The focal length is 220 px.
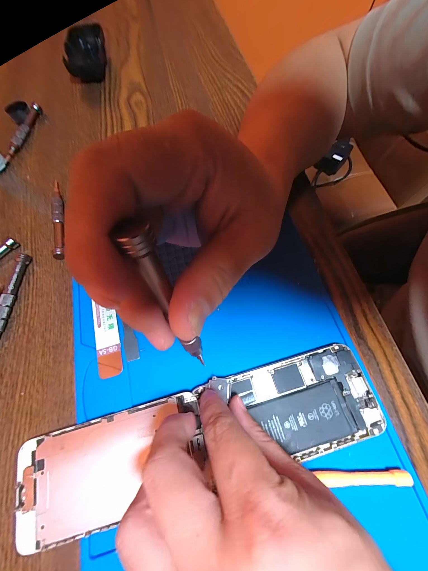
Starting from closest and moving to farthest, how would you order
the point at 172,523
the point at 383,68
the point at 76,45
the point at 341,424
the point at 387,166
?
the point at 172,523 < the point at 341,424 < the point at 383,68 < the point at 76,45 < the point at 387,166

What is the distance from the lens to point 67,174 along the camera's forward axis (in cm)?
26.2

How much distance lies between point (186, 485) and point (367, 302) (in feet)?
0.656

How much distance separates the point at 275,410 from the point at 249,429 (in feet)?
0.113

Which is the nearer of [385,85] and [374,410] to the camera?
[374,410]

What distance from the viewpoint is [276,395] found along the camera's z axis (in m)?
0.167

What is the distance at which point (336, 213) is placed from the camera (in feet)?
2.086

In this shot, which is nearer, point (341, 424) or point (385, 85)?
point (341, 424)

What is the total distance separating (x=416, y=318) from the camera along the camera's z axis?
0.821 feet

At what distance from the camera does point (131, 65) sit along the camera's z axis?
35.3 cm

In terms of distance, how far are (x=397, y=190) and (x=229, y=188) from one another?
2.545 feet

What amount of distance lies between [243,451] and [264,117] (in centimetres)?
26.5

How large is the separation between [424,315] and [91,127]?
477 millimetres

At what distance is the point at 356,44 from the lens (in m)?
0.208

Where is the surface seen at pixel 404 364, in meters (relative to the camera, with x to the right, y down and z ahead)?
(0.159, 0.066, 0.181)

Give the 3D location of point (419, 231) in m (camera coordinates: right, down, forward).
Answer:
(0.417, -0.110, 0.439)

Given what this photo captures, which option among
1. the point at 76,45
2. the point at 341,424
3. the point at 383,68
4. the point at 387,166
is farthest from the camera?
the point at 387,166

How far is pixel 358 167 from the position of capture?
779 millimetres

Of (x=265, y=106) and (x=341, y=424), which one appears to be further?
(x=265, y=106)

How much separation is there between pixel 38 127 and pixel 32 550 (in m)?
0.428

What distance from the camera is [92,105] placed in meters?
0.312

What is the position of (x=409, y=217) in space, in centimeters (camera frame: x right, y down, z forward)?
(38.3, -13.2, 42.4)

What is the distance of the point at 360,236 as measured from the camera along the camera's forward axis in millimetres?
469
